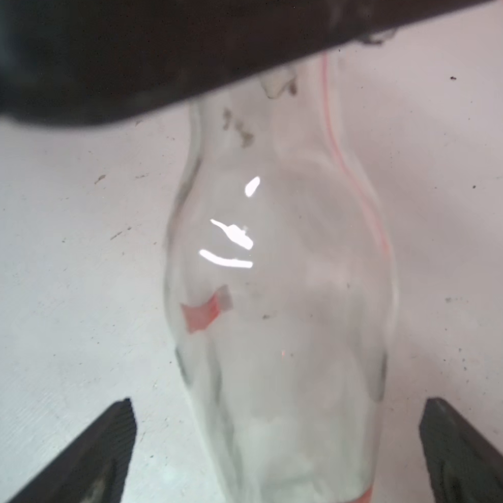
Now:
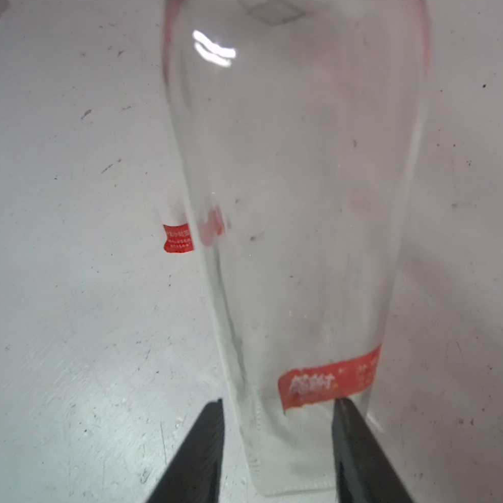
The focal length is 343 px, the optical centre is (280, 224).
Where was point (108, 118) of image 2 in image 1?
[122, 185]
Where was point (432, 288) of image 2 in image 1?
[427, 381]
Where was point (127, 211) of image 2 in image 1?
[133, 281]
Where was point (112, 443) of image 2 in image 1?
out of view
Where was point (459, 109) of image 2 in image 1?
[451, 206]
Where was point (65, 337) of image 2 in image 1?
[58, 412]
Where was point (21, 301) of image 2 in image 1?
[15, 369]
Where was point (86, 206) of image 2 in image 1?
[92, 272]
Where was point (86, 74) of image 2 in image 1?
[104, 140]
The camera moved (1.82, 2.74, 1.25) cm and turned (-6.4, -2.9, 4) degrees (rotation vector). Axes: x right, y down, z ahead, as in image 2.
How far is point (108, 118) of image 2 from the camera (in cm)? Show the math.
In image 1: (122, 185)
Lens distortion: small, but non-square pixels can throw off triangulation
Depth ~ 28.8 cm
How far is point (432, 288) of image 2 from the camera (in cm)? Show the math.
In image 1: (427, 381)
Lens distortion: small, but non-square pixels can throw off triangulation
Depth ~ 22.6 cm
